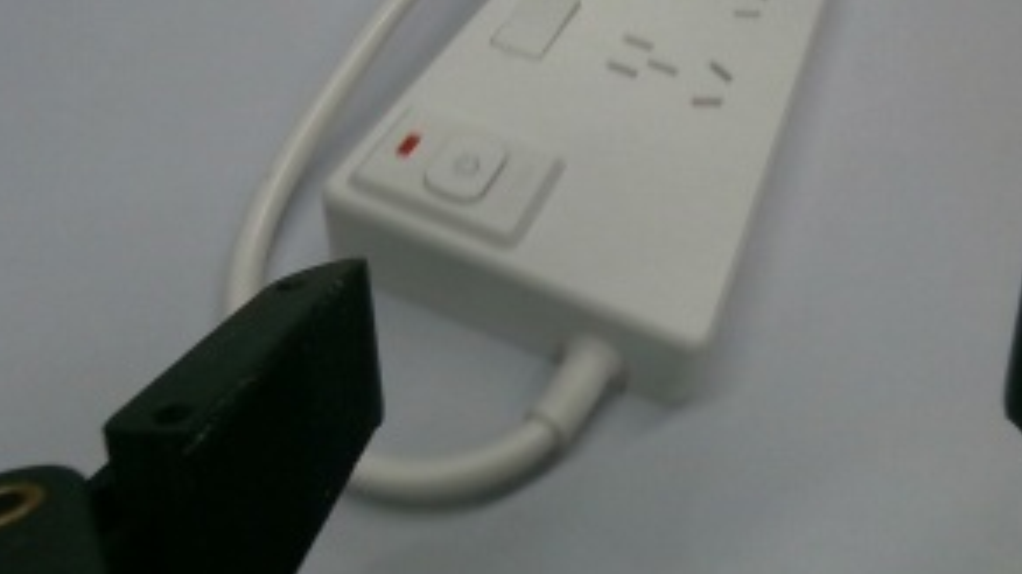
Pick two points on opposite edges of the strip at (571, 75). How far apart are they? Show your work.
Physical span ≈ 8.3 cm
Opposite edges: (462, 32), (771, 155)
Span in pixels = √((771 − 462)² + (155 − 32)²) = 333 px
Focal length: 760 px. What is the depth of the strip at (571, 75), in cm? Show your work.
Distance = focal length × physical span / span in pixels = 760 × 8.3 / 333 = 18.9 cm
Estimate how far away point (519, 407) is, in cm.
15.9
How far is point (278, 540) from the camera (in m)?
0.07
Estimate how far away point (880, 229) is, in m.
0.21
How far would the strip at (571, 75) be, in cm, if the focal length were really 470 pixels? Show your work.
Distance = focal length × physical span / span in pixels = 470 × 8.3 / 333 = 11.7 cm
